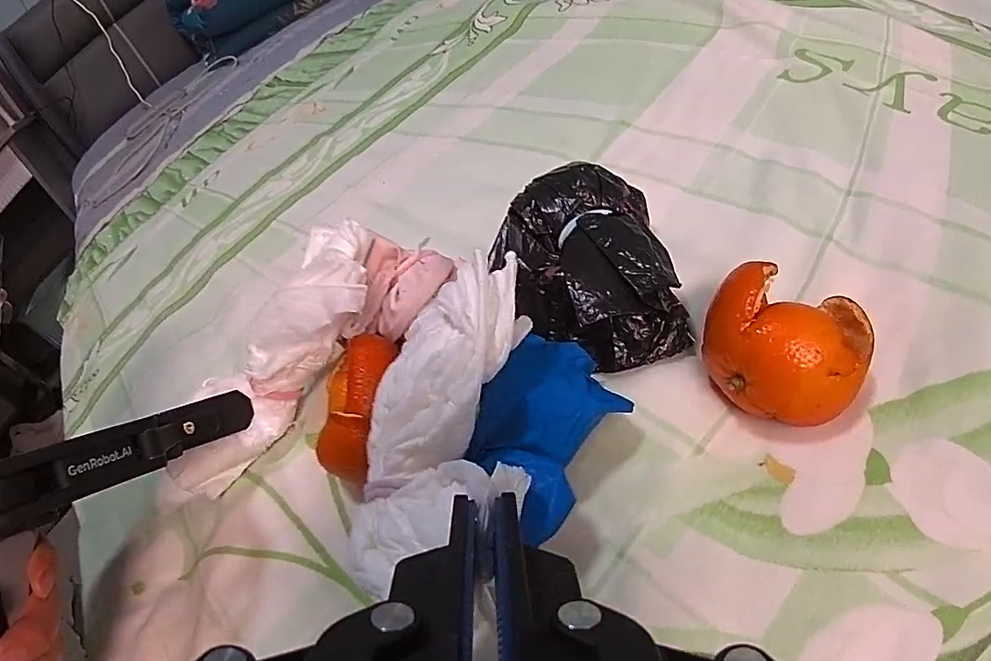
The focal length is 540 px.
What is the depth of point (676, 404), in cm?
18.7
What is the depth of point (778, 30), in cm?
31.2
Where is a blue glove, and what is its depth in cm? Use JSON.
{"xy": [541, 416], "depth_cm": 16.9}
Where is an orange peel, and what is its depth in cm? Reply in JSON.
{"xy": [353, 408], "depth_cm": 19.7}
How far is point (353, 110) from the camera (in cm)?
50.2
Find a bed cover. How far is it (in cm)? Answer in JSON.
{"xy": [791, 92], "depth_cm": 27.1}
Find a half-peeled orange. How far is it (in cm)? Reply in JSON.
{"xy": [791, 359], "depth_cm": 15.0}
